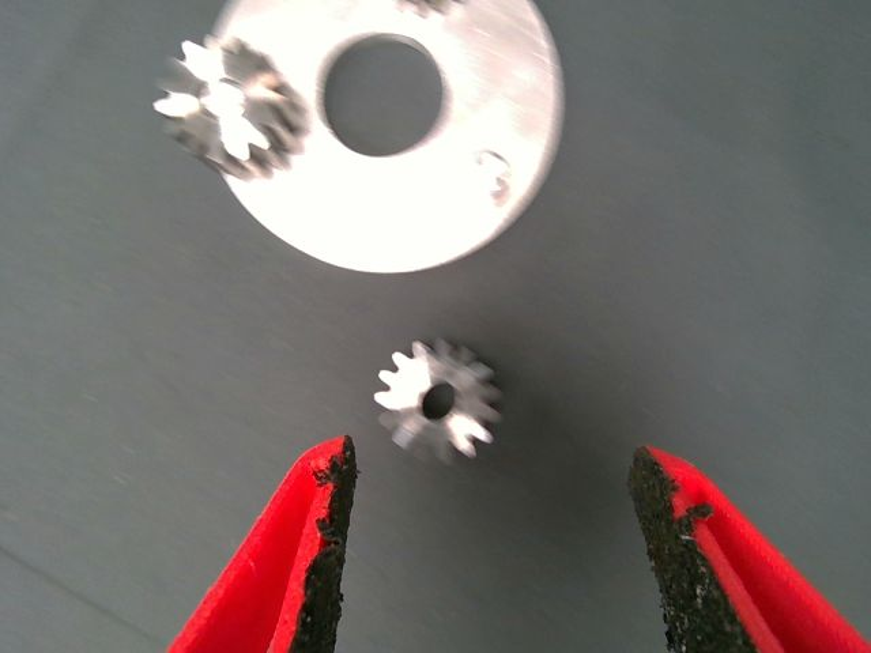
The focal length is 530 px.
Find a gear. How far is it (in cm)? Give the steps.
Location: (437, 402)
Endpoints: (388, 385), (496, 412)
Apparent size = sqrt((496 - 388)**2 + (412 - 385)**2) = 111 px
Actual size ~ 3.9 cm
Distance from the camera = focal length * actual size / apparent size = 530 * 3.9 / 111 = 18.6 cm
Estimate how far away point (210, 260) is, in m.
0.207
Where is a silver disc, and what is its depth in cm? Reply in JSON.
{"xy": [413, 210], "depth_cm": 20.4}
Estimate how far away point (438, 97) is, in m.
0.210
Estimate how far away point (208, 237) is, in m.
0.207
